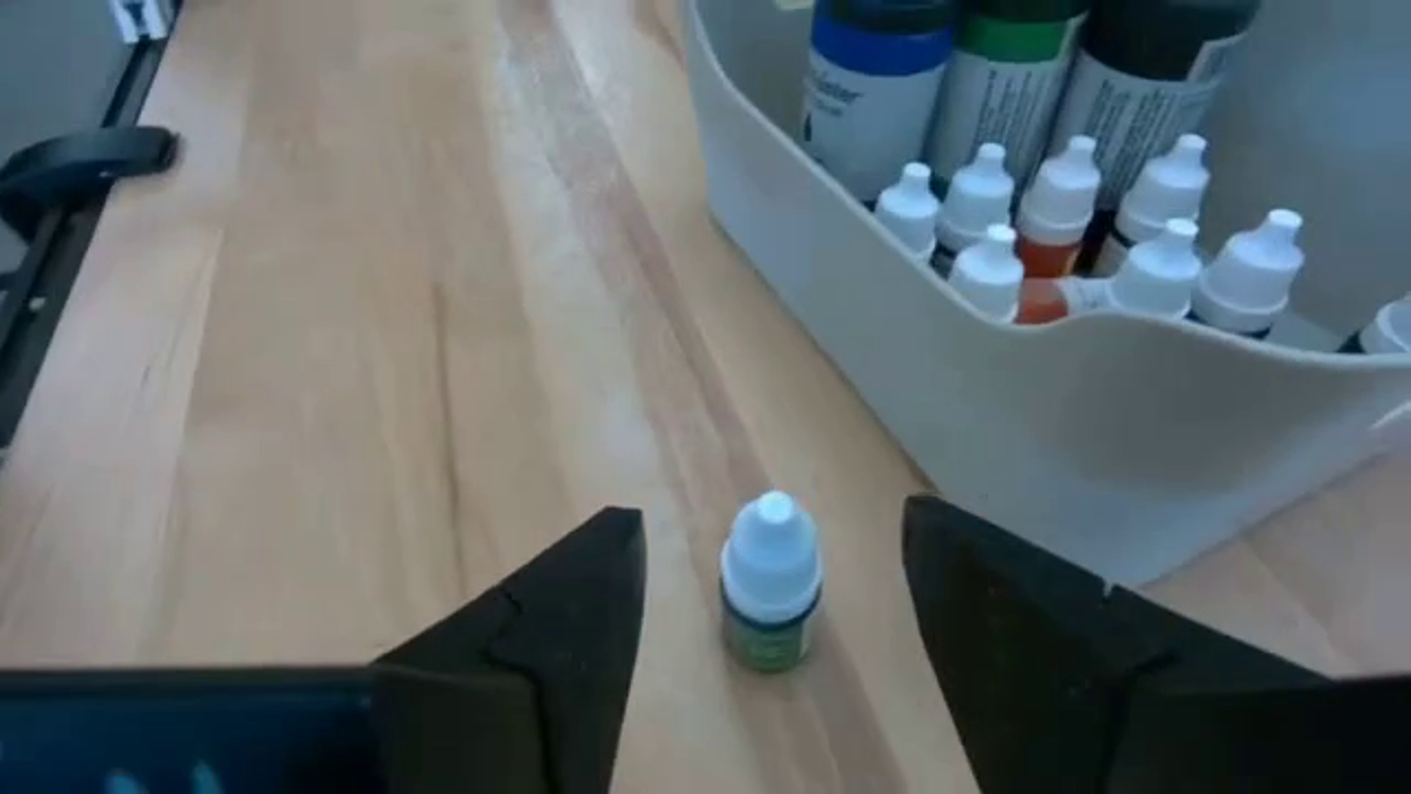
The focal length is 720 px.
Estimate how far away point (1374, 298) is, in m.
0.184
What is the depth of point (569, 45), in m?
0.342
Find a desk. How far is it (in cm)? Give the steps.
Position in the image: (331, 351)
Edges: (34, 397), (856, 397)
Size in pixels = 856 - 34 = 822 px
Physical size ≈ 23.2 cm
Depth = focal length × physical size / size in pixels = 720 × 23.2 / 822 = 20.3 cm
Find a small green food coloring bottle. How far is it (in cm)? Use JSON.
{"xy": [770, 583], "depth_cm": 12.1}
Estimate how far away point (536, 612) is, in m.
0.069
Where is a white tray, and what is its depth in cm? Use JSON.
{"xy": [1059, 420], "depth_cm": 12.2}
